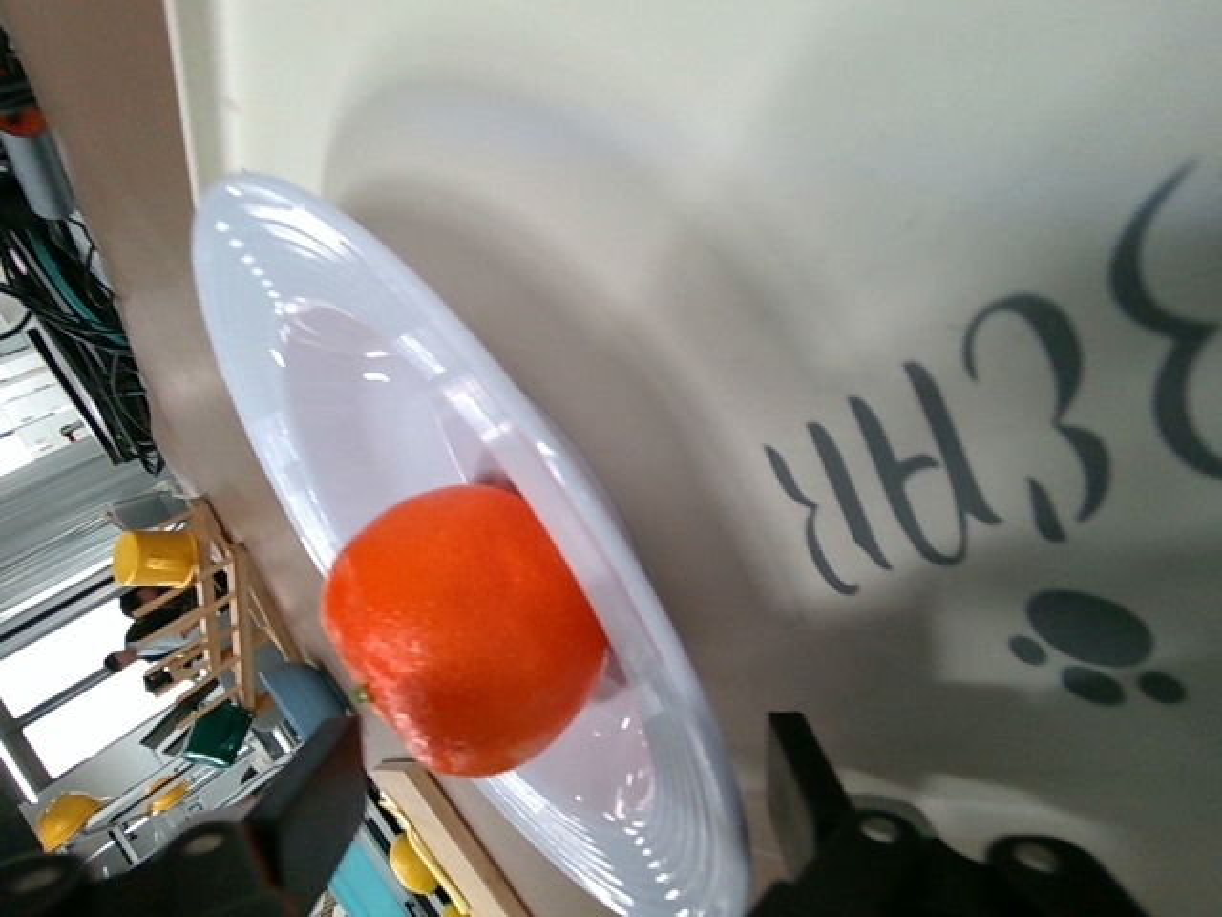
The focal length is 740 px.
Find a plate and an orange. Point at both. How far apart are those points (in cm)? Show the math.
Plate: at (308, 344), depth ~ 22.2 cm
Orange: at (464, 629), depth ~ 16.0 cm
Gap in the image plane ~ 9.3 cm
Depth gap = 22.2 - 16.0 = 6.2 cm
Distance = sqrt(gap in the image plane**2 + depth gap**2) = sqrt(9.3**2 + 6.2**2) = 11.2 cm
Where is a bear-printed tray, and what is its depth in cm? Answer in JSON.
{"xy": [764, 193], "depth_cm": 10.4}
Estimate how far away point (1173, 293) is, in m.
0.074
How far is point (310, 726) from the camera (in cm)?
83.9
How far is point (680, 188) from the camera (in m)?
0.115
